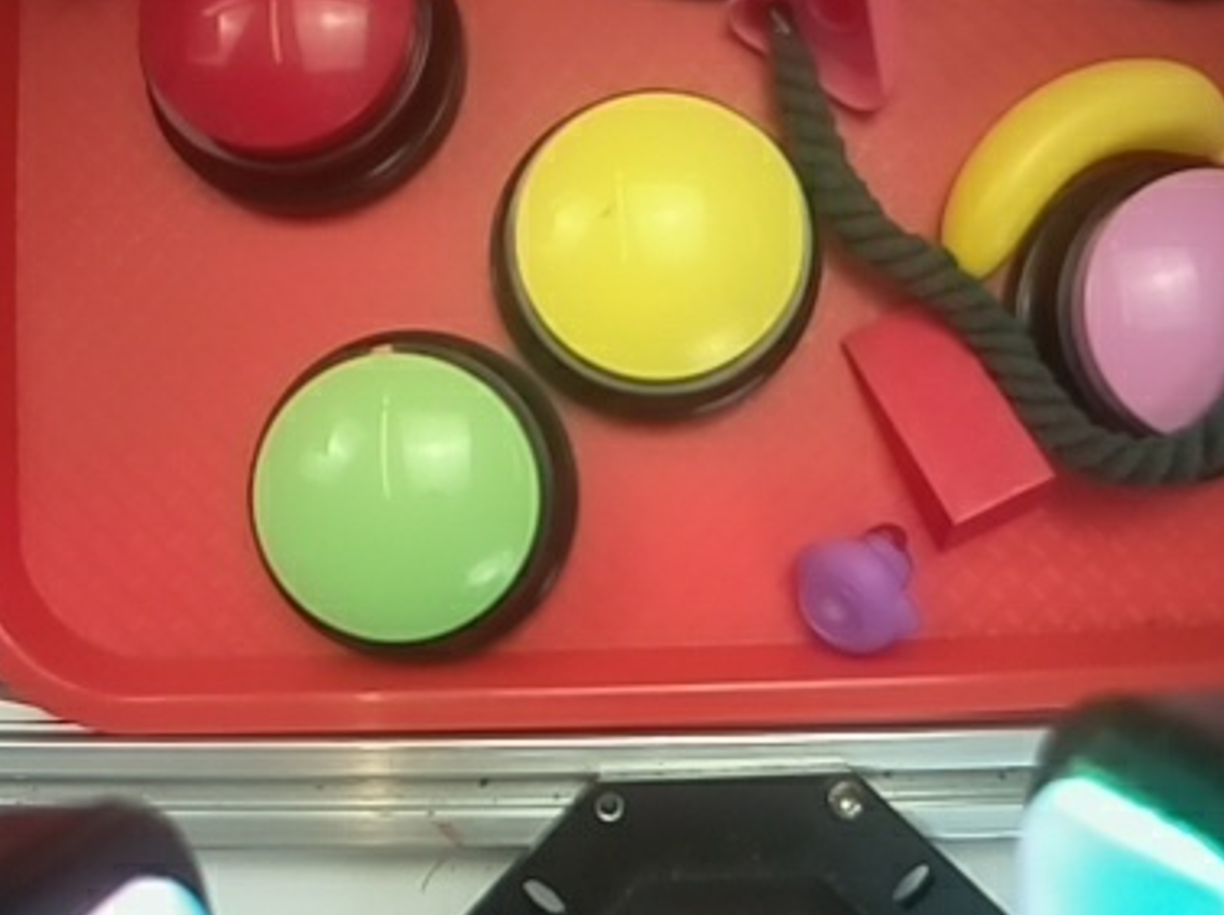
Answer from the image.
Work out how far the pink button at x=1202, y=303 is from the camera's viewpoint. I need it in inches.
It's roughly 10.0 inches from the lens.
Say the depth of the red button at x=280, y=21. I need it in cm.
About 25.6 centimetres.
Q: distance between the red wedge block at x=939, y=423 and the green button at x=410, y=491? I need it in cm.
The distance is about 13.6 centimetres.
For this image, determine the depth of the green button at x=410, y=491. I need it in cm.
It's roughly 25.7 centimetres from the lens.
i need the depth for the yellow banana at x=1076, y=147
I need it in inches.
10.6 inches or so.
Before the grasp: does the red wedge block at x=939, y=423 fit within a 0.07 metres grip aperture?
Yep
